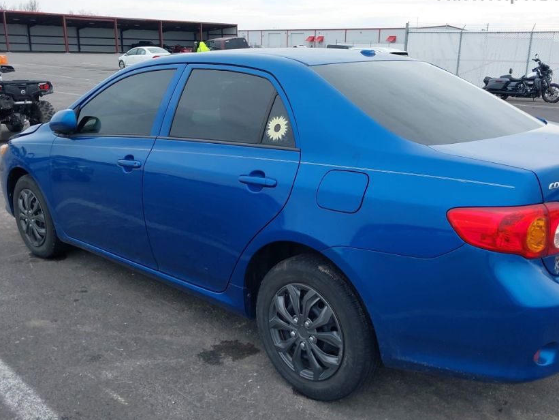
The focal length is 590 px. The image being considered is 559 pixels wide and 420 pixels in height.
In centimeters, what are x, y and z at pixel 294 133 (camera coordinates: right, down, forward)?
(7, -36, 281)

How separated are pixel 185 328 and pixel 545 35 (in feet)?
68.8

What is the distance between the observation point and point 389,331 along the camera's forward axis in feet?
8.06

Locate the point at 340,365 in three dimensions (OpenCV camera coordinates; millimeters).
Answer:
(276, 709, 2670)

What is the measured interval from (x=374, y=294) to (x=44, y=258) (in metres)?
3.25

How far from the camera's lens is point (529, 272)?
7.17 feet

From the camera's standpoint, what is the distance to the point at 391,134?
256cm

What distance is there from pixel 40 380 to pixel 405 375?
6.23 ft

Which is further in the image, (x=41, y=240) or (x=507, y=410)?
(x=41, y=240)

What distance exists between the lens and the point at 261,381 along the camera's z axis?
9.92 ft

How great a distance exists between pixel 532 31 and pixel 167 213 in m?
21.2

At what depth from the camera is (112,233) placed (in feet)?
12.6

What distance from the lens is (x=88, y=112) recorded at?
13.7 ft

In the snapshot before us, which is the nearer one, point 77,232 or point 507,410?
point 507,410

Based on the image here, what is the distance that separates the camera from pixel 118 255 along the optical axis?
3.91 m

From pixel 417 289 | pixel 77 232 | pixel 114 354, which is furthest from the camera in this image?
pixel 77 232

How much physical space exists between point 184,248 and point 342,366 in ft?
3.81

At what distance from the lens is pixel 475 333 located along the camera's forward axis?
2250 millimetres

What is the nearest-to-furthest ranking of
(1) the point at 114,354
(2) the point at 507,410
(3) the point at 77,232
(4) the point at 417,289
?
1. (4) the point at 417,289
2. (2) the point at 507,410
3. (1) the point at 114,354
4. (3) the point at 77,232

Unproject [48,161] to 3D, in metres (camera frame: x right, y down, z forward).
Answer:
(-1.67, -0.35, 4.29)

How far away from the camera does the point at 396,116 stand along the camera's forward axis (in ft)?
8.98

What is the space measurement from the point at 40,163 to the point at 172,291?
1.38 metres

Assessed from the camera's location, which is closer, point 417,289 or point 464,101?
point 417,289
